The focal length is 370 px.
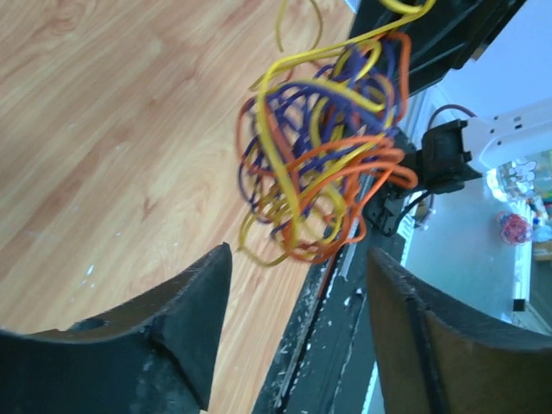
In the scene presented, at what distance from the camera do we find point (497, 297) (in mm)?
754

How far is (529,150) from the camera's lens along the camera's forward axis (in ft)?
1.405

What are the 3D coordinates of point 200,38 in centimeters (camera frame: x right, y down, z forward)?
(-8.8, -19.8, 44.4)

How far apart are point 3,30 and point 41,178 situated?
0.423 ft

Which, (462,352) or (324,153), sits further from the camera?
(324,153)

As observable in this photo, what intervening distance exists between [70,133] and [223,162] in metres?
0.152

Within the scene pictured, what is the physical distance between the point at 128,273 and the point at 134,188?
0.264ft

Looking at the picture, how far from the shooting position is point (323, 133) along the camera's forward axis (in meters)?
0.147

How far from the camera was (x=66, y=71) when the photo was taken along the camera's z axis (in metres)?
0.349

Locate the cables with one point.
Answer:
(321,155)

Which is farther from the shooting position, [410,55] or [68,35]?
[68,35]

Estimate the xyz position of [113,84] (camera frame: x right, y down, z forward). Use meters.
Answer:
(-0.157, -0.119, 0.372)

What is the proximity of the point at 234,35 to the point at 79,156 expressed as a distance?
0.250m

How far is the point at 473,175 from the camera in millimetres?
485

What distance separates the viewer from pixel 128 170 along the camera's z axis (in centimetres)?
36.4

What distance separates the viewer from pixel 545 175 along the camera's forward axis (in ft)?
2.477

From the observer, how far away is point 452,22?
0.145 meters

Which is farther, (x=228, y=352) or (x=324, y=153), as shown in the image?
(x=228, y=352)
